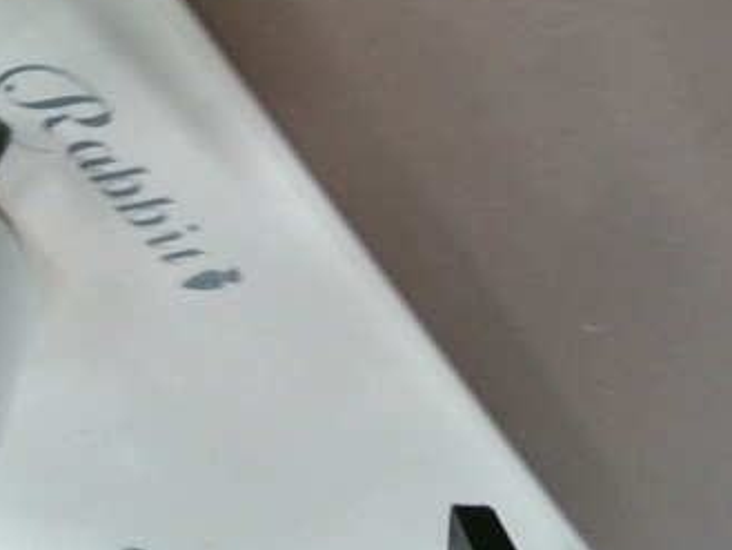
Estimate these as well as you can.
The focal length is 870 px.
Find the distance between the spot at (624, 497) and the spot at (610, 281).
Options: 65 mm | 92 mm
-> 92 mm
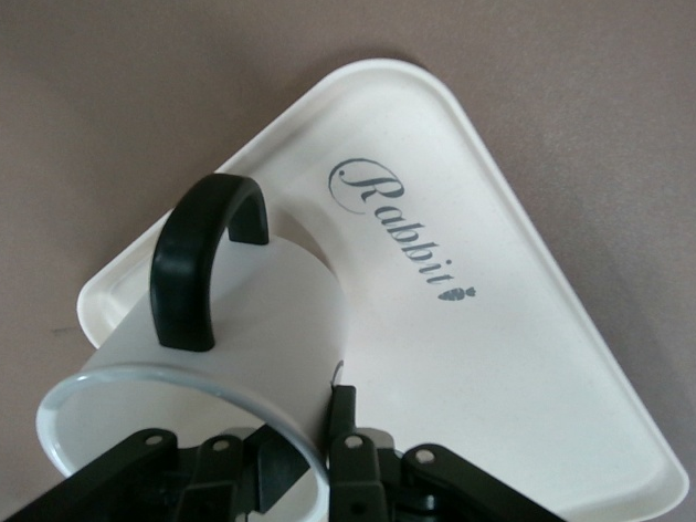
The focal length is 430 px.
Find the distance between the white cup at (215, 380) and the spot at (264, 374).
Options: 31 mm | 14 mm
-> 14 mm
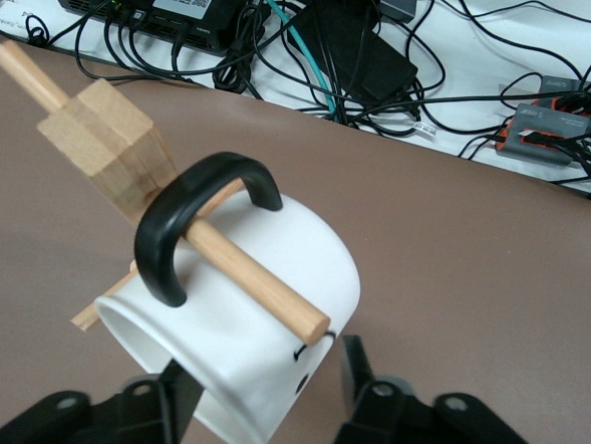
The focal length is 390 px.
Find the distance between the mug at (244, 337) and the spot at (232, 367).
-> 11 mm
